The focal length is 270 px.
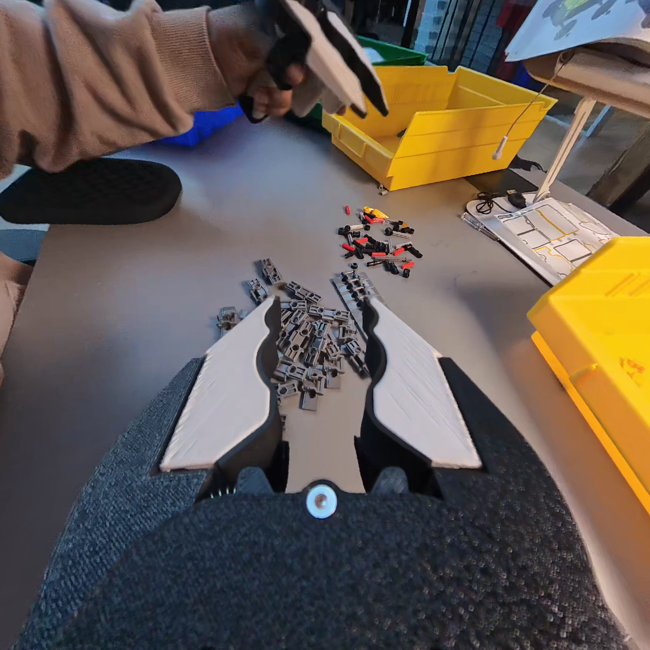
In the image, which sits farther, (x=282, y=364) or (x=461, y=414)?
(x=282, y=364)

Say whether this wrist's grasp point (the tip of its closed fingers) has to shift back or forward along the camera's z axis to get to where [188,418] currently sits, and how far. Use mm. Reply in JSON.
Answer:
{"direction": "back", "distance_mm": 81}

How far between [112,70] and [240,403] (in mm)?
372

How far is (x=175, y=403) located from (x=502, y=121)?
0.538 meters

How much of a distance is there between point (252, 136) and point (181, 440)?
573 millimetres

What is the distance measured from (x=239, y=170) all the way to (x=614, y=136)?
14.530 feet

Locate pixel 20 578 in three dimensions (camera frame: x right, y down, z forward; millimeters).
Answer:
(-152, 127, 136)

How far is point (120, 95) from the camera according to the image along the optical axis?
0.902ft

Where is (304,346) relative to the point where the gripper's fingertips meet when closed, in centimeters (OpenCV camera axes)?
(-1.7, 3.2, 7.6)

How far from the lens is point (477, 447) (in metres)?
0.065

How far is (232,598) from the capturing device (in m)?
0.041

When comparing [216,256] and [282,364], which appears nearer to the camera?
[282,364]

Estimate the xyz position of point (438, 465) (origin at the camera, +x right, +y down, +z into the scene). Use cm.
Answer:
(2.6, 3.2, 6.2)

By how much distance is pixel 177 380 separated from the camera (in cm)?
8.4

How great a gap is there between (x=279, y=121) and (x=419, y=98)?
0.276 metres

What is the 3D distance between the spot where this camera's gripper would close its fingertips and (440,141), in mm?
360

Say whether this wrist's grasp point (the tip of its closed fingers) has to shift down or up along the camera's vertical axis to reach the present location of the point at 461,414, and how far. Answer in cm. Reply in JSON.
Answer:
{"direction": "down", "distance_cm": 3.8}

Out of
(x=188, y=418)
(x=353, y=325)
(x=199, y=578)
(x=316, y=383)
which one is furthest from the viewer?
(x=353, y=325)

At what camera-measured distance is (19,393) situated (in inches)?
7.47

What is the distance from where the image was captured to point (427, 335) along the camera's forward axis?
0.251m

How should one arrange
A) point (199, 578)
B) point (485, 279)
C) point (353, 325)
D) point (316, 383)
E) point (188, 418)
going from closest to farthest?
point (199, 578), point (188, 418), point (316, 383), point (353, 325), point (485, 279)

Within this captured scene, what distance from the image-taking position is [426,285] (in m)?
0.292

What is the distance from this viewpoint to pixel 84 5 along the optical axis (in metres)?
0.243

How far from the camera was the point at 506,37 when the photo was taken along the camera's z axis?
3654 mm

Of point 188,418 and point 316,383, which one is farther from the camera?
point 316,383

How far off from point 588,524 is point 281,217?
1.262ft

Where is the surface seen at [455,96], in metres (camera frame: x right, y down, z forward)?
(0.257, -0.449, 0.537)
